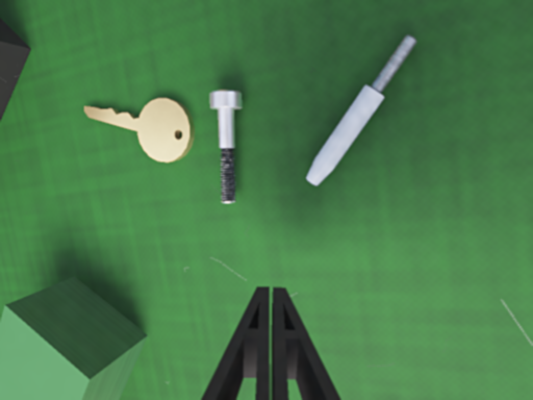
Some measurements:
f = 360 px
fingertip closer (the block near (66, 346) or the plug)	the plug
distance, fingertips to the key	8.2cm
fingers-to-bolt vertical offset, tool frame	4.2cm up
